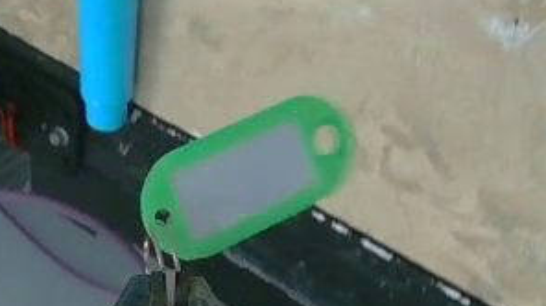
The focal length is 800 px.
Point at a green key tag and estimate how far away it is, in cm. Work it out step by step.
Location: (253, 174)
Opposite edges: (223, 128), (270, 226)
Span in pixels = √((270 − 223)² + (226 − 128)²) = 109 px
Actual span ≈ 2.0 cm
Distance = focal length × actual span / span in pixels = 800 × 2.0 / 109 = 14.7 cm
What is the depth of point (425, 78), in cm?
36.7
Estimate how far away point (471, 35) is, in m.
0.34
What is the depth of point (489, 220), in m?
0.38
